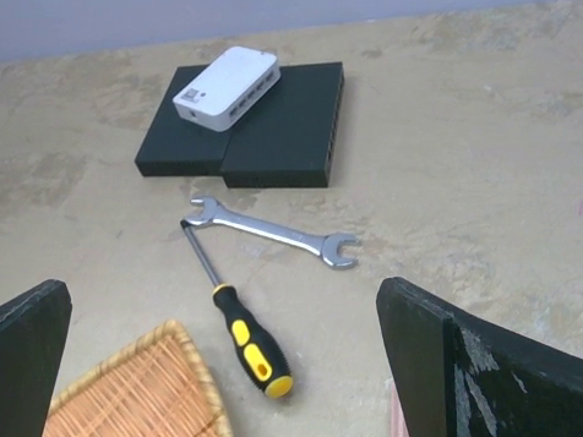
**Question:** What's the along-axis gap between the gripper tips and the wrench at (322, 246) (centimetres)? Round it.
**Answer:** 20 cm

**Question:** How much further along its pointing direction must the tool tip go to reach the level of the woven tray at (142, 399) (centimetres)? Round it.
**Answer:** 8 cm

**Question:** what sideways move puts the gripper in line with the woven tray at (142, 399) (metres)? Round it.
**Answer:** 0.06 m left

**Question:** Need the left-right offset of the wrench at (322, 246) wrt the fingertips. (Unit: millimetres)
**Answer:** 79 mm right

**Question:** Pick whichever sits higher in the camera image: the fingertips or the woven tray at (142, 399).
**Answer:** the fingertips

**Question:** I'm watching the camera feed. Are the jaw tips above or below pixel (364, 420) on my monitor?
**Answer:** above

